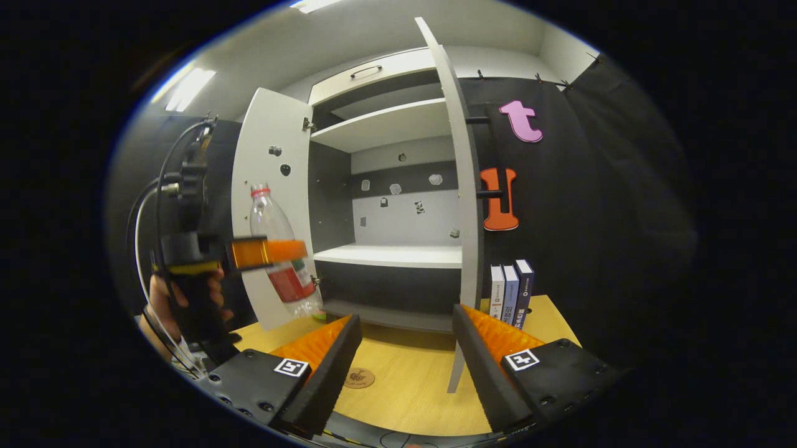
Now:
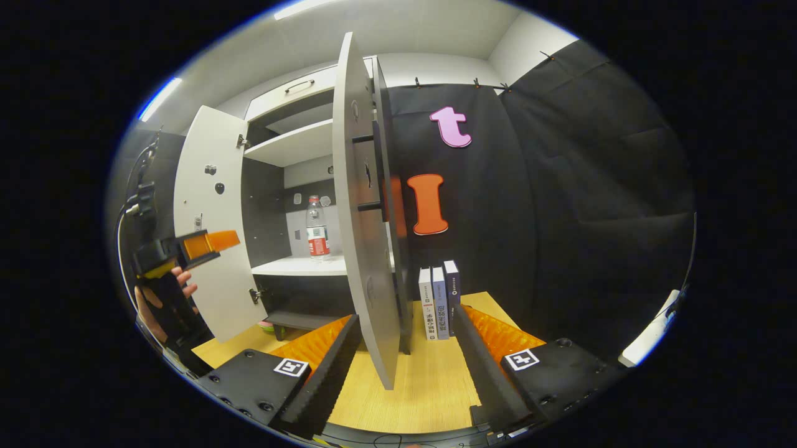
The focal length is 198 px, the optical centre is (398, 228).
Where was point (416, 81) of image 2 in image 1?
[478, 73]
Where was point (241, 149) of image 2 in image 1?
[308, 132]
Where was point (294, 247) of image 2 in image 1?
[359, 235]
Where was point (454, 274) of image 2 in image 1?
[529, 274]
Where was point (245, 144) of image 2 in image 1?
[311, 127]
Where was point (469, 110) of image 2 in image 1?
[537, 105]
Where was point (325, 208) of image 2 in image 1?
[396, 195]
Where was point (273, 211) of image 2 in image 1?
[339, 196]
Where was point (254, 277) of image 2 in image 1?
[315, 263]
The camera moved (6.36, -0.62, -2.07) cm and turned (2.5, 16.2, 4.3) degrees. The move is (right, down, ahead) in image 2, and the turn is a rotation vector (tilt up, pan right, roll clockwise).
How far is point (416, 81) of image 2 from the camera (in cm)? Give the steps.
Match in image 1: (478, 73)
Lens distortion: too large to triangulate
Estimated depth: about 88.0 cm
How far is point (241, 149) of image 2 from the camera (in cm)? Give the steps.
Match in image 1: (308, 132)
Lens distortion: too large to triangulate
Estimated depth: about 47.5 cm
